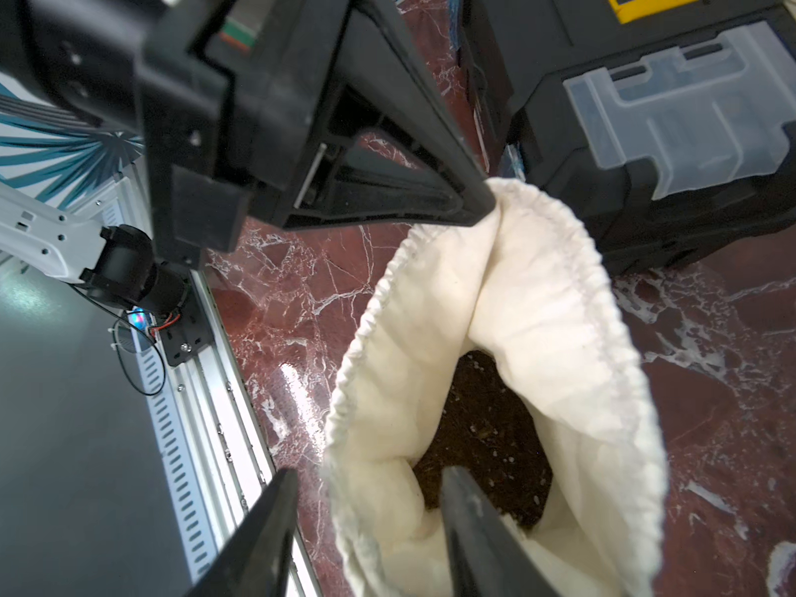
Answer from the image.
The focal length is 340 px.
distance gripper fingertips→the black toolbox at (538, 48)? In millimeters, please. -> Looks like 329 millimeters.
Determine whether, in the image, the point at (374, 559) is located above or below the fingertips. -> In the image, the point at (374, 559) is below the fingertips.
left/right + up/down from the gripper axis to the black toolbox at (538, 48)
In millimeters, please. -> Shift 136 millimeters to the right and 133 millimeters up.
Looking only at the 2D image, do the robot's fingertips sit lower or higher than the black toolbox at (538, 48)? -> The robot's fingertips are lower in the 2D image.
